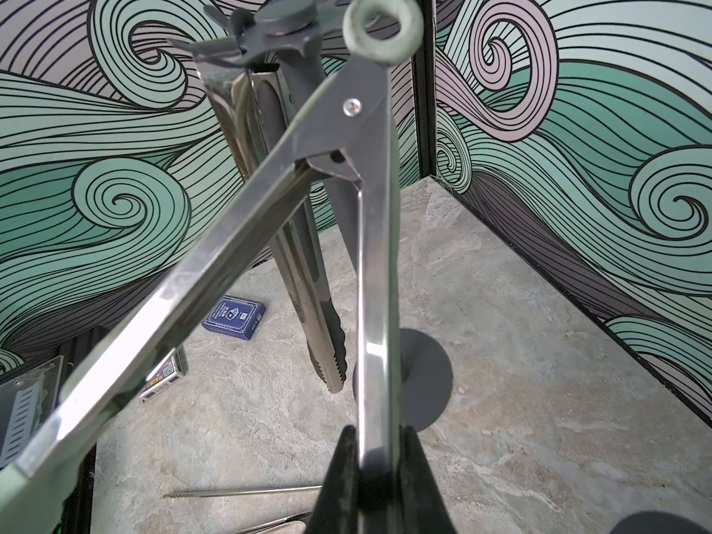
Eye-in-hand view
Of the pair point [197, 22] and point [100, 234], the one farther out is point [100, 234].
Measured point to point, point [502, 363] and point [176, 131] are 0.577 m apart.
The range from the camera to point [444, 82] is 0.555 m.
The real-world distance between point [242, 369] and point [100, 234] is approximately 0.308 m.
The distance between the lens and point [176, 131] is 0.488 m.
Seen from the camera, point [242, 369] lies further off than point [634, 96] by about 0.203 m.
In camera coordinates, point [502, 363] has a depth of 0.426 m.
